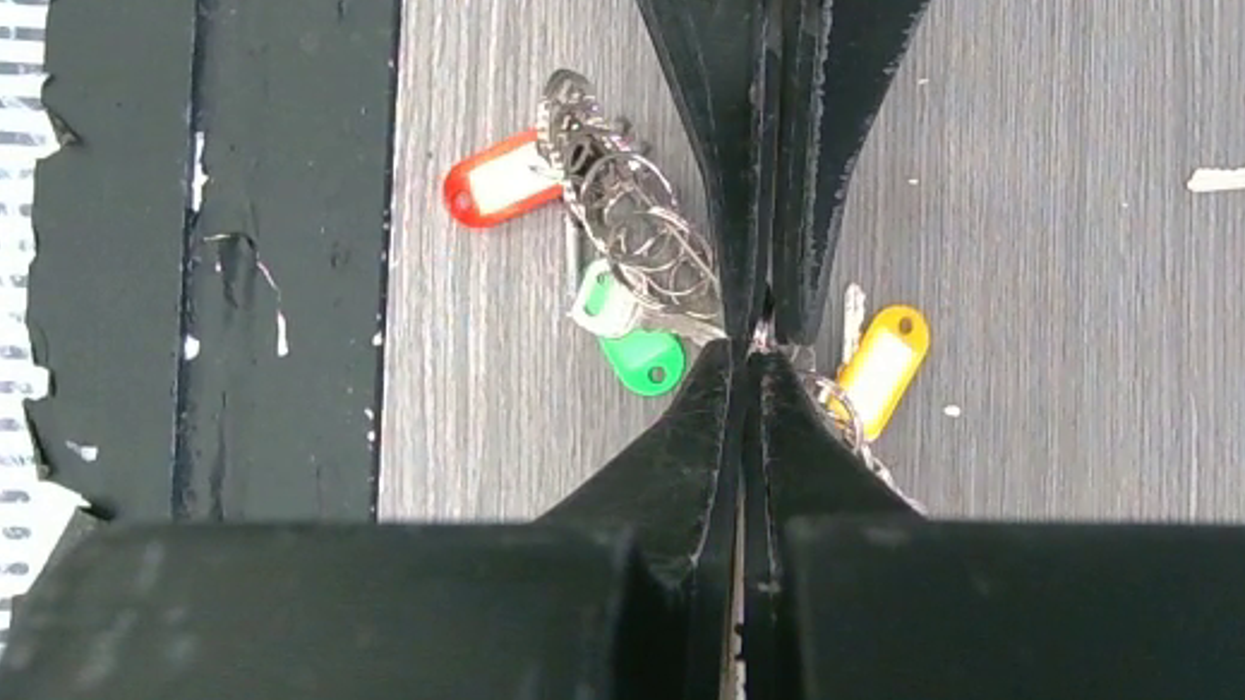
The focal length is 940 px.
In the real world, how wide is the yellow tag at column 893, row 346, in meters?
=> about 0.020 m
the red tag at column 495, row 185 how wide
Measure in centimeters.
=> about 2.3 cm
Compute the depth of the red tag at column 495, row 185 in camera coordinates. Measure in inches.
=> about 11.8 in
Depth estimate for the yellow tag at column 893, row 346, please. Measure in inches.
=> about 12.3 in
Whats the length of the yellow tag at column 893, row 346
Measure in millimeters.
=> about 38 mm
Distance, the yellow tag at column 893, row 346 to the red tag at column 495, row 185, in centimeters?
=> about 13.9 cm
